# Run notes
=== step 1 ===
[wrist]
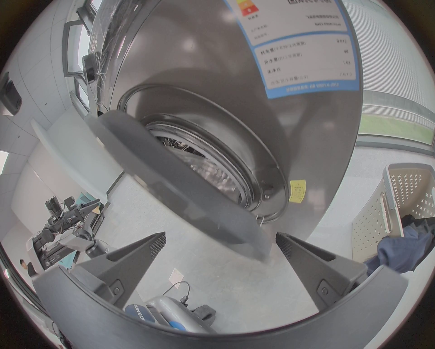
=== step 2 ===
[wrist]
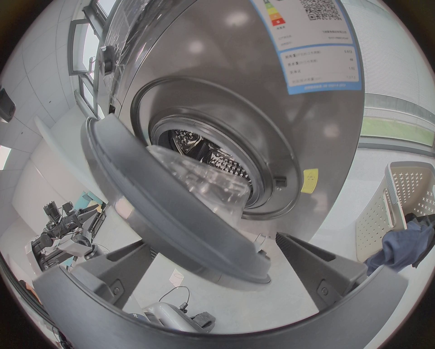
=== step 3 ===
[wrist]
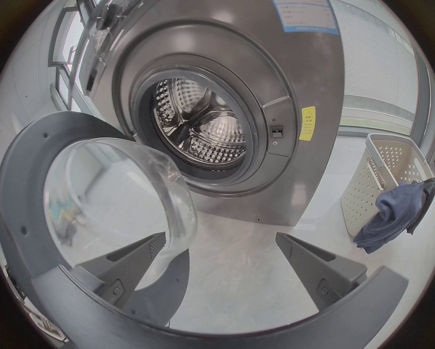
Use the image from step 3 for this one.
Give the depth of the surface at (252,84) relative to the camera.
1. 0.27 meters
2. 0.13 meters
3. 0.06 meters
2
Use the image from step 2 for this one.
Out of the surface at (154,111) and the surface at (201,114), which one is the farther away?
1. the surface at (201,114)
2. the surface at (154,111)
2
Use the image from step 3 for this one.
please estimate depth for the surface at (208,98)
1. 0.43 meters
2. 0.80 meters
1
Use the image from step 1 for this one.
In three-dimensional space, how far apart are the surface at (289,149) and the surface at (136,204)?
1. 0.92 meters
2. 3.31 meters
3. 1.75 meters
3
